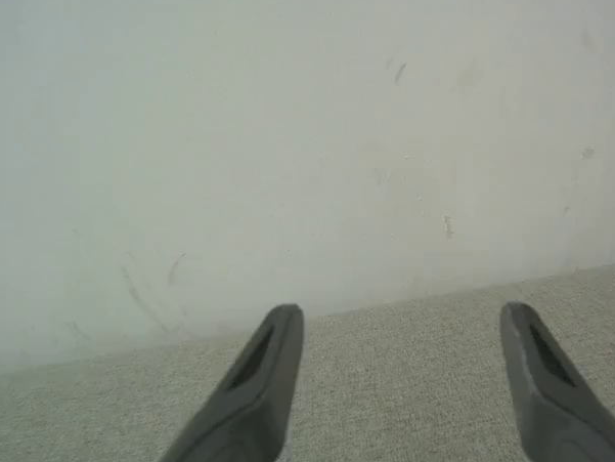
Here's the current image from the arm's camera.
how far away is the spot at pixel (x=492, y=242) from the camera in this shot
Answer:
41.2 centimetres
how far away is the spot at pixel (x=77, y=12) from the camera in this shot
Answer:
34.3 centimetres
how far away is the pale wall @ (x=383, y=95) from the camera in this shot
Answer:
36.1 centimetres
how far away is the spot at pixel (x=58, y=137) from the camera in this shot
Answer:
37.7 centimetres
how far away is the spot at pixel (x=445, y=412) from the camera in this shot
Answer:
21.2 centimetres
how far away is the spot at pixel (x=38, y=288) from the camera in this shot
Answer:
42.9 centimetres
